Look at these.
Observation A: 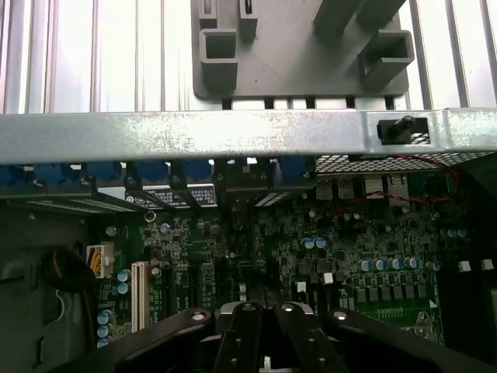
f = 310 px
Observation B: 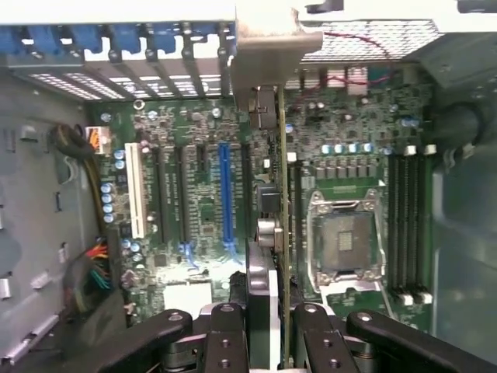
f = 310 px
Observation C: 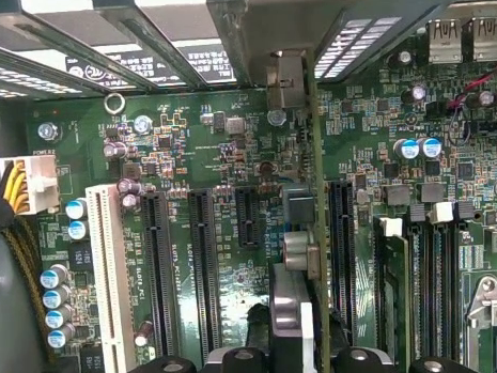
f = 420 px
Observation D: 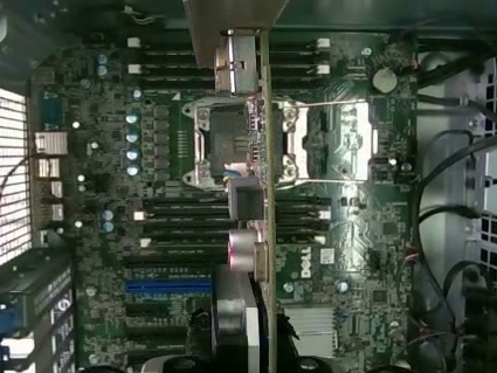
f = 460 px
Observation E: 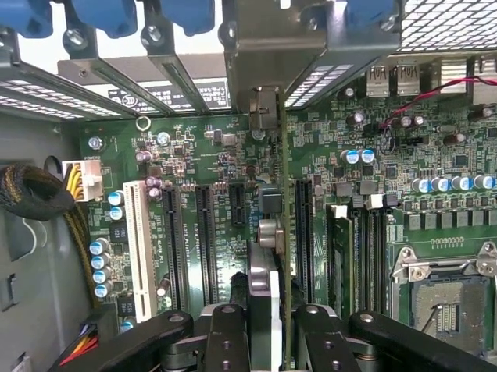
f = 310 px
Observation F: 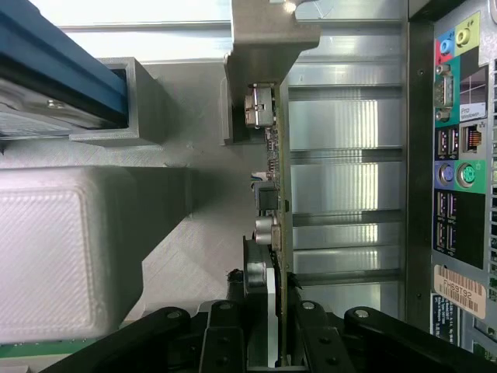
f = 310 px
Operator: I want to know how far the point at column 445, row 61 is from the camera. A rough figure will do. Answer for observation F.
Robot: 0.16 metres
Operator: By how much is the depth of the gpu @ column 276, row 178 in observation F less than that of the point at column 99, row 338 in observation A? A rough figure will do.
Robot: 0.10 metres
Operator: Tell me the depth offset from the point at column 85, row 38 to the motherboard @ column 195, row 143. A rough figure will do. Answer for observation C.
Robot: 0.09 metres
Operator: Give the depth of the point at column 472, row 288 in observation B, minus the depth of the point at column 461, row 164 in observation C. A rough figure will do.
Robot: 0.08 metres
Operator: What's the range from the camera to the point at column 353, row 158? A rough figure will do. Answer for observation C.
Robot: 0.18 metres
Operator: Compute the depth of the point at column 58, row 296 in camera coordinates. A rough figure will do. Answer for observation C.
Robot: 0.19 metres
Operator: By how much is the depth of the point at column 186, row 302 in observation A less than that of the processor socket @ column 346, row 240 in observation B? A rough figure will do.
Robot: 0.07 metres
